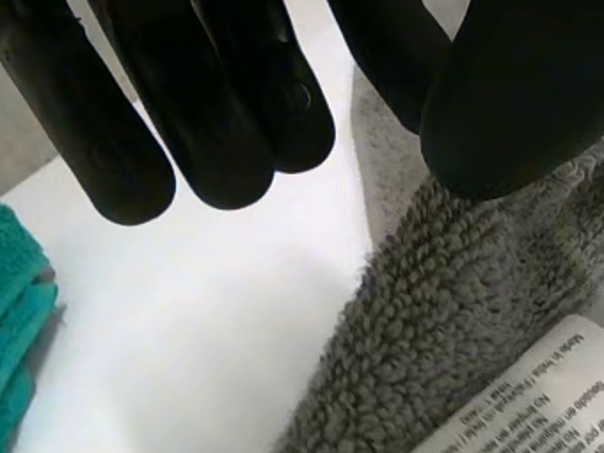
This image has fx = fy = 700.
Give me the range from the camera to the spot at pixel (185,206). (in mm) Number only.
376
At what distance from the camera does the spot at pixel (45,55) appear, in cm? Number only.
11.7
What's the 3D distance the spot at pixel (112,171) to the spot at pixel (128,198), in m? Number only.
0.005
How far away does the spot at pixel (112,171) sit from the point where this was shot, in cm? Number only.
12.0
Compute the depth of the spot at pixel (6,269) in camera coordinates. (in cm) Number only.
34.5
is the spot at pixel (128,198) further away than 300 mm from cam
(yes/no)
No
